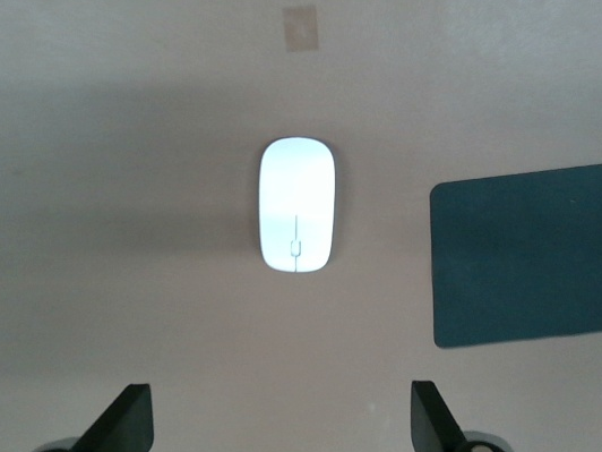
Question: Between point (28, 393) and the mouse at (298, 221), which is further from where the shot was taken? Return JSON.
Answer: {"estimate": "point (28, 393)"}

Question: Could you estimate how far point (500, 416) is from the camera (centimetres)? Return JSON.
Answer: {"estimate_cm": 43.7}

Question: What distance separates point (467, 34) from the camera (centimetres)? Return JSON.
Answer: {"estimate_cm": 31.2}

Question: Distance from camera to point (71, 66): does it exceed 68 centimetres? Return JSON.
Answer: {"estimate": false}

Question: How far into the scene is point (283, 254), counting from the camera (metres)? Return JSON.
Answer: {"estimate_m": 0.364}

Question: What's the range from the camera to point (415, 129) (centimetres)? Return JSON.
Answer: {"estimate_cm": 33.8}

